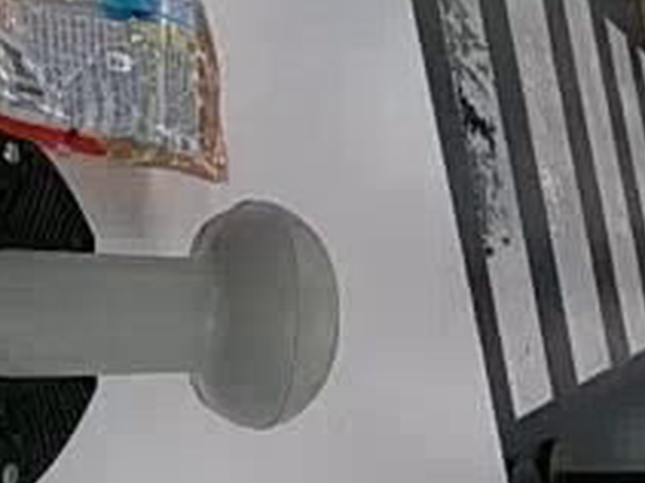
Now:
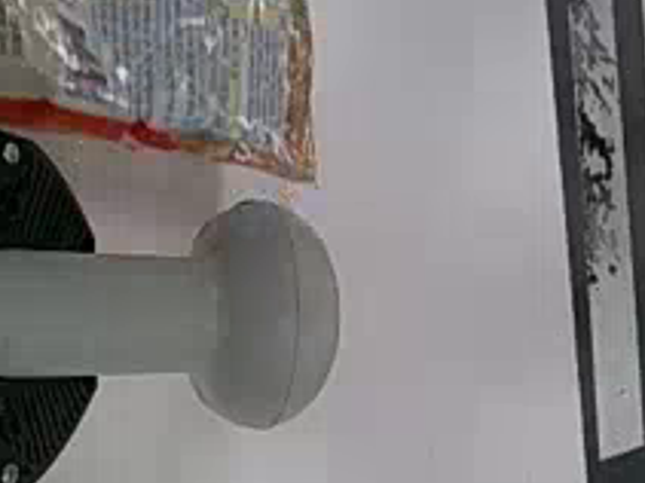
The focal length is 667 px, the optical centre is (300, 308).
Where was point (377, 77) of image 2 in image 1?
[273, 80]
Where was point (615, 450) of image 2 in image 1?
[528, 407]
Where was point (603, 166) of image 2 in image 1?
[487, 146]
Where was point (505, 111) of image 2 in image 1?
[387, 101]
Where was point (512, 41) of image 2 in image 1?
[386, 38]
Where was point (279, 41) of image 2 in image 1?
[189, 61]
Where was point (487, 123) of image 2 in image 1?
[373, 113]
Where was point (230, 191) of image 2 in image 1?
[154, 191]
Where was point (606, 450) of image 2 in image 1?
[520, 408]
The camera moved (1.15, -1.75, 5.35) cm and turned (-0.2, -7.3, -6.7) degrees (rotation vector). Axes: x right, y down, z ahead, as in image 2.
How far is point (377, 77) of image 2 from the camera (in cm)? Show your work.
Same point in image 1: (273, 80)
Lens distortion: small
Corrected for the turn = (273, 80) rotated by (0.2, 7.3, 6.7) degrees = (385, 80)
Shift in x = 385 - 377 = 8 px, too small to triangulate
Estimated depth ≈ 41.7 cm
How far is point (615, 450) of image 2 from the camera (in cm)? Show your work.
Same point in image 1: (528, 407)
Lens distortion: small
Corrected for the turn = (528, 407) rotated by (0.2, 7.3, 6.7) degrees = (613, 442)
Shift in y = 442 - 450 = -8 px, too small to triangulate
Estimated depth ≈ 238.4 cm
